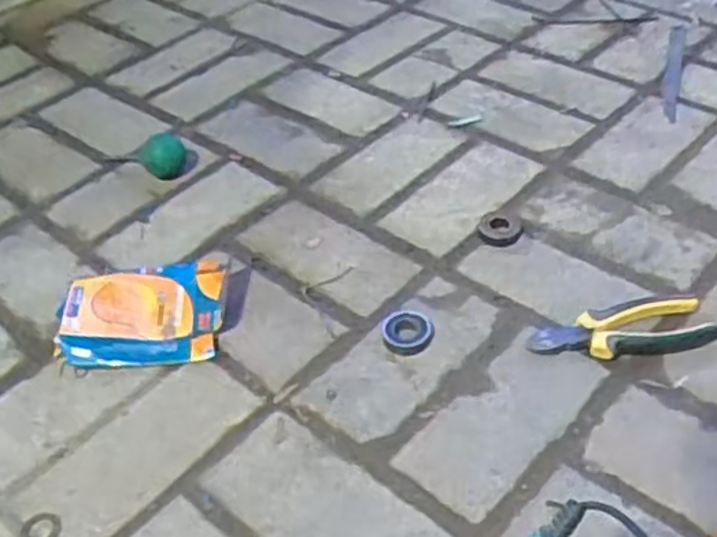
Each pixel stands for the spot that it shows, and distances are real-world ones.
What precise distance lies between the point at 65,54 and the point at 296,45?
329 millimetres

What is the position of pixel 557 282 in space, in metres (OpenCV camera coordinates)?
(0.183, 0.013, 0.737)

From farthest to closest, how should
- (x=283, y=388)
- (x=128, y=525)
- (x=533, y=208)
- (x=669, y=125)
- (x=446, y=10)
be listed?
(x=446, y=10), (x=669, y=125), (x=533, y=208), (x=283, y=388), (x=128, y=525)

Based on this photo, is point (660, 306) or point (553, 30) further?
point (553, 30)

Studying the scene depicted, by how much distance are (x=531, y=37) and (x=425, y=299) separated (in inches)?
19.91

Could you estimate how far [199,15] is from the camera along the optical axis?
1170 mm

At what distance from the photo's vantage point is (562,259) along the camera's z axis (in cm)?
75.5

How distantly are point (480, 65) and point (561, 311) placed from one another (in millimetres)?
421

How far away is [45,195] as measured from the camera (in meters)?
0.89

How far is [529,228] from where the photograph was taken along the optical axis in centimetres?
79.5

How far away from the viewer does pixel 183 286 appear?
755 mm

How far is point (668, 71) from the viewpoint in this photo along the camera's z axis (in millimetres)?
975

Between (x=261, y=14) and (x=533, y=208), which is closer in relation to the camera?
(x=533, y=208)

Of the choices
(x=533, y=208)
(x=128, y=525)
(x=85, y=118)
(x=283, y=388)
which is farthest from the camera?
(x=85, y=118)

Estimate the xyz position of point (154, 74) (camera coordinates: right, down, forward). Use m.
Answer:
(-0.264, -0.251, 1.061)

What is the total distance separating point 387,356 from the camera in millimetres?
687

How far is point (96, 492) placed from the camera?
0.62 m

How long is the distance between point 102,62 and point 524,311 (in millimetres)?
709

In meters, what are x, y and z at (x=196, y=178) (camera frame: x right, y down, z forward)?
(-0.172, -0.096, 0.871)

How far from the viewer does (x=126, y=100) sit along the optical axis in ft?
3.38

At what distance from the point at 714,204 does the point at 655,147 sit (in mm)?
104

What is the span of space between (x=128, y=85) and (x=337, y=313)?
1.666 feet

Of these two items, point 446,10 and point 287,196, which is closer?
point 287,196
